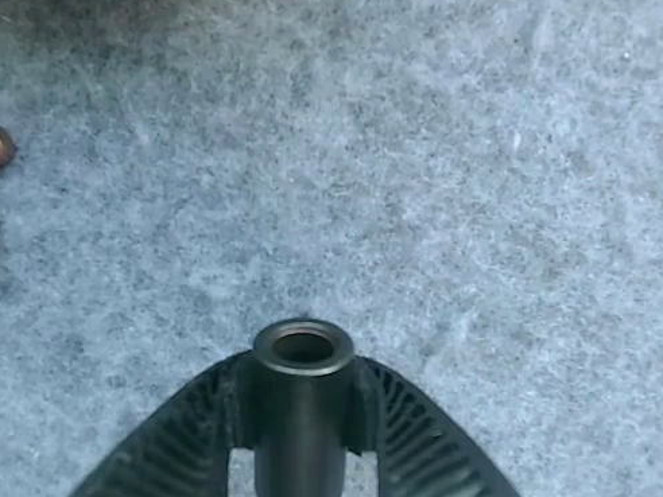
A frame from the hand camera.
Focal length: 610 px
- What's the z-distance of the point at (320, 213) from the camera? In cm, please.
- Approximately 15.2 centimeters
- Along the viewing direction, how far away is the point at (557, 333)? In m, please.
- Approximately 0.144 meters
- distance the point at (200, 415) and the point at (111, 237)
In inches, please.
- Approximately 2.7 inches
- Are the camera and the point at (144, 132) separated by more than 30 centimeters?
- No
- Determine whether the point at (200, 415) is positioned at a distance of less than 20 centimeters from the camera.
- Yes
